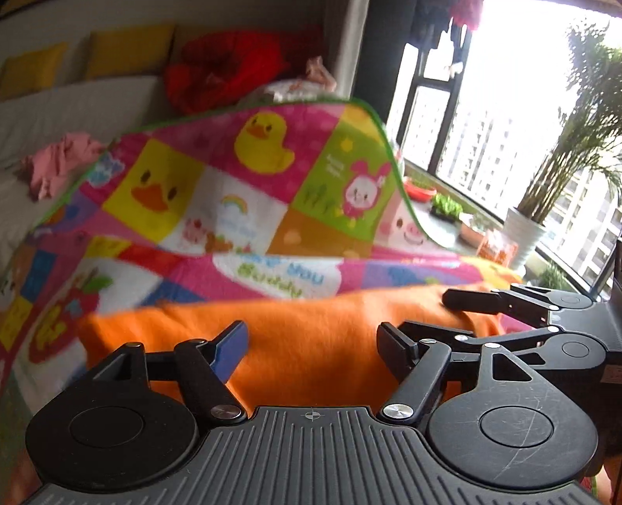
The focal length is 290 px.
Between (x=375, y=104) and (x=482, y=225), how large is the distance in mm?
1397

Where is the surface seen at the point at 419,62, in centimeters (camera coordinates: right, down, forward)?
(120.8, -212.1, 257.7)

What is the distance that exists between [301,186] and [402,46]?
3.086ft

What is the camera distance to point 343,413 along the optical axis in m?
0.061

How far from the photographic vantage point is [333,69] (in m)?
0.808

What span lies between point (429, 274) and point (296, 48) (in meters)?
0.890

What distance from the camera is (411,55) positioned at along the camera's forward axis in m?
2.649

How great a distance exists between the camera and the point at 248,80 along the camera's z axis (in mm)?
785

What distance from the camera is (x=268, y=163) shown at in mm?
519

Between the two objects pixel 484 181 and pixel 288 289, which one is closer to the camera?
pixel 288 289

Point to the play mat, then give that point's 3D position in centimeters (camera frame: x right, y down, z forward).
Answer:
(217, 218), at (-17.6, -6.5, 52.7)

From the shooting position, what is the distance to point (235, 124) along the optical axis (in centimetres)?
52.1

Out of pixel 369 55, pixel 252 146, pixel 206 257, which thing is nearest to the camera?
pixel 206 257

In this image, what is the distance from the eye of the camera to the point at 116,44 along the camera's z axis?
29.77 inches

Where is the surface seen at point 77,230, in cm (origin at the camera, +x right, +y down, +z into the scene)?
(-48.0, -4.7, 45.7)

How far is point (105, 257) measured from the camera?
298 mm

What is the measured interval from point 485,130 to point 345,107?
7.761 feet

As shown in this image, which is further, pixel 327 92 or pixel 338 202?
pixel 327 92
